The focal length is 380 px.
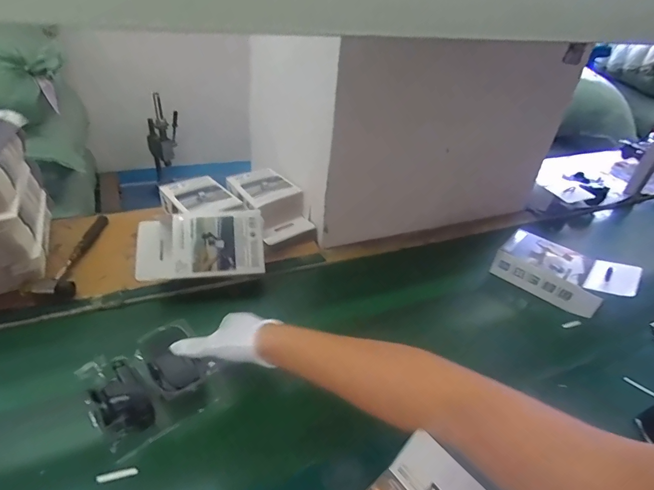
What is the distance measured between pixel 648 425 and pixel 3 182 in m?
1.132

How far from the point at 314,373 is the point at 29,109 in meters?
1.521

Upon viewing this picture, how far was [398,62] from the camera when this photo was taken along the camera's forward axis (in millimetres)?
1057

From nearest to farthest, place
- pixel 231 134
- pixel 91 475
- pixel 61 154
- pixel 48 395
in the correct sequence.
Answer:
pixel 91 475
pixel 48 395
pixel 61 154
pixel 231 134

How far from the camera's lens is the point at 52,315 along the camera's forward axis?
697mm

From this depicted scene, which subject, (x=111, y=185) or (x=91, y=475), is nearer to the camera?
(x=91, y=475)

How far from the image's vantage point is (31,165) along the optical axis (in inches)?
33.37

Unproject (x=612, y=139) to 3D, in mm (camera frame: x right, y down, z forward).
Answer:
(1715, -634, 2307)

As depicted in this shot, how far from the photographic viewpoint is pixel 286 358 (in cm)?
46.8

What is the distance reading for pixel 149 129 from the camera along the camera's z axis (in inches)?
96.04

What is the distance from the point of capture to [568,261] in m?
0.871

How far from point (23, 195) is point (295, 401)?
0.658m

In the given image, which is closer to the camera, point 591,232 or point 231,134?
point 591,232

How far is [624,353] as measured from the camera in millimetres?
723

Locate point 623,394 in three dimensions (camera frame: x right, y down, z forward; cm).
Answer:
(52.3, 26.3, 67.8)

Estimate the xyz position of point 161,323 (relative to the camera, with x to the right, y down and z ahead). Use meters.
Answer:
(-0.325, 0.153, 0.738)

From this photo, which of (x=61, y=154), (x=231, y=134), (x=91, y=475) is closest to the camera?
(x=91, y=475)

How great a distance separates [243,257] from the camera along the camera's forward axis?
760 mm

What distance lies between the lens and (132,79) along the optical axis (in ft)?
7.393

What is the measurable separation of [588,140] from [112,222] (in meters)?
2.554

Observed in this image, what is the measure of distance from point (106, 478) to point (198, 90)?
2224mm

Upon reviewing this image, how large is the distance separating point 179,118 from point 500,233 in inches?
82.57
